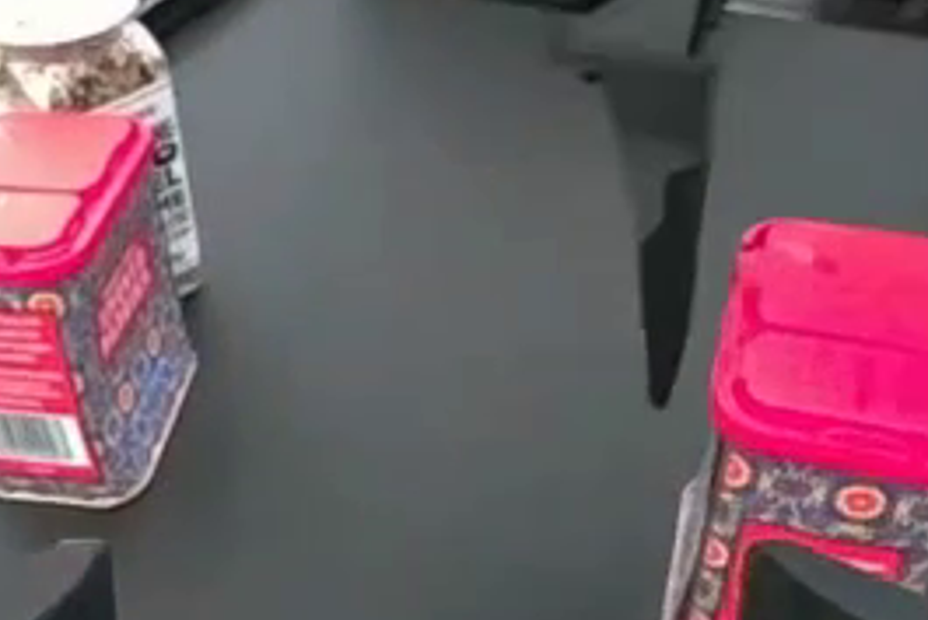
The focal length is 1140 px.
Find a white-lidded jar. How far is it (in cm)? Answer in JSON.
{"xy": [71, 54], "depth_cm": 29.5}
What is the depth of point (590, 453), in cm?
29.9
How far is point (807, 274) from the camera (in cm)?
21.3
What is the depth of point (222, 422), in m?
0.320
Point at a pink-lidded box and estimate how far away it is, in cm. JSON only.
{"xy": [22, 243], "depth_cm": 24.8}
